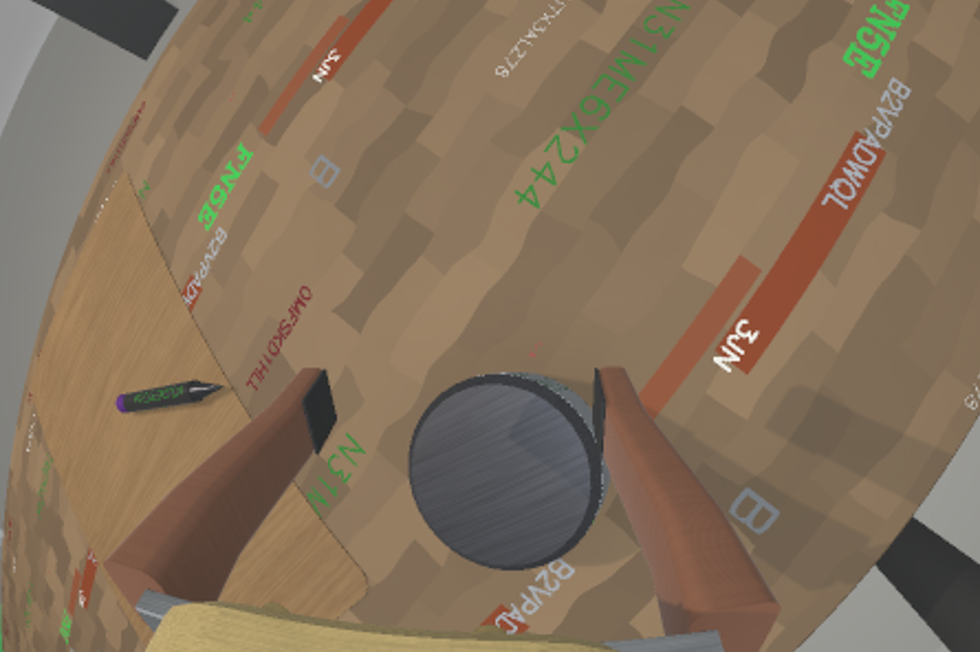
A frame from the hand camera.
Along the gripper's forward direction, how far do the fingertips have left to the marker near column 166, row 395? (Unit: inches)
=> 4.2 in
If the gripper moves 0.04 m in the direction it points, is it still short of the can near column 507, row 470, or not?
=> No
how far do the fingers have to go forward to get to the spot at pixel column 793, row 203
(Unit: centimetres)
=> 7.7 cm
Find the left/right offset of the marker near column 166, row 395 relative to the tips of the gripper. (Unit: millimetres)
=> Left: 220 mm
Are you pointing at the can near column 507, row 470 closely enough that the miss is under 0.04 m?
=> No
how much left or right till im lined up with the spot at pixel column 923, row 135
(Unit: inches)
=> Right: 8.4 in
